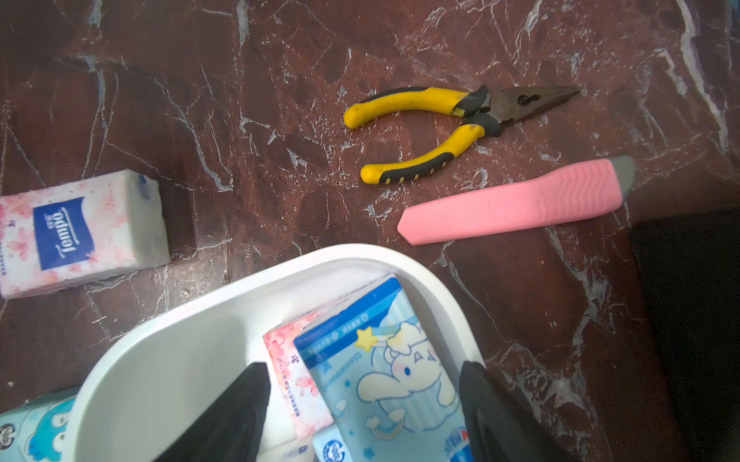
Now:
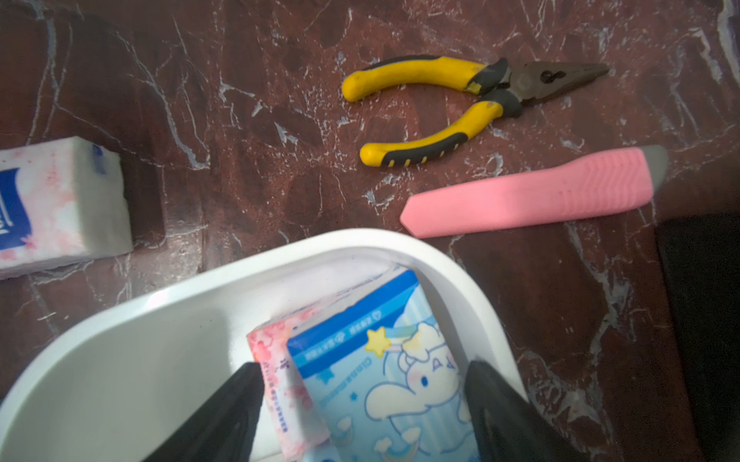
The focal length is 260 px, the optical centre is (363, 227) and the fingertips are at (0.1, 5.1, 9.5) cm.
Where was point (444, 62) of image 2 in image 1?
[431, 92]
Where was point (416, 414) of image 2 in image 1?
[400, 398]
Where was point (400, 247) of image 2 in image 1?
[385, 258]
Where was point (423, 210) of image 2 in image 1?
[416, 221]
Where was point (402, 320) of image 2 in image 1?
[386, 321]
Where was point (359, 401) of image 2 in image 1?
[352, 387]
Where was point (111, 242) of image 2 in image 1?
[154, 255]
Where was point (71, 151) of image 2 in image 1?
[124, 181]
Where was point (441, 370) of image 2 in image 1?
[422, 362]
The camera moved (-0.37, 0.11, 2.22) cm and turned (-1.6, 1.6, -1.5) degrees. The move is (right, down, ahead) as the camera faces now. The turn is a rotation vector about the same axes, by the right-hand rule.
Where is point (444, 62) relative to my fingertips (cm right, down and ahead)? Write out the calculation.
Same point in image 1: (431, 92)
Lens distortion: small
With the camera's turn undone = (431, 92) rotated by (1.6, -1.6, 1.5) degrees = (428, 85)
Shift in y = 85 - 62 = 23 px
Pixels from centre = 85 - 227 = -142 px
Depth = (focal length * move down - pixels from centre * move ahead) / shift = (260 * 0.11 - (-142) * 2.22) / 23 = (28.6 - (-315.24)) / 23 = 343.84 / 23 = 14.9 cm
Right of the camera ~ 4.7 cm
Down from the camera ~ -8.8 cm
From the fingertips = (right, down, depth) - fingertips = (4.7, -8.8, 14.9) - (0.1, 5.1, 9.5) = (4.6, -13.9, 5.4) cm
Is that point where the fingertips would close? no
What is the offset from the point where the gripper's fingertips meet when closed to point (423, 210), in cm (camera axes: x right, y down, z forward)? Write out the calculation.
Same point in image 1: (416, 221)
Lens distortion: small
With the camera's turn undone = (416, 221) rotated by (1.6, -1.6, 1.5) degrees = (409, 215)
Shift in x = 409 - 423 = -14 px
Pixels from centre = 409 - 363 = 46 px
Depth = (focal length * move right - pixels from centre * move ahead) / shift = (260 * (-0.37) - 46 * 2.22) / (-14) = (-96.2 - 102.12) / (-14) = -198.32 / (-14) = 14.2 cm
Right of the camera = (x - centre x) * depth / focal length = (423 - 363) * 14.2 / 260 = 3.3 cm
Down from the camera = (y - centre y) * depth / focal length = (210 - 227) * 14.2 / 260 = -0.9 cm
From the fingertips = (right, down, depth) - fingertips = (3.3, -0.9, 14.2) - (0.1, 5.1, 9.5) = (3.2, -6.0, 4.7) cm
Is that point where the fingertips would close? no
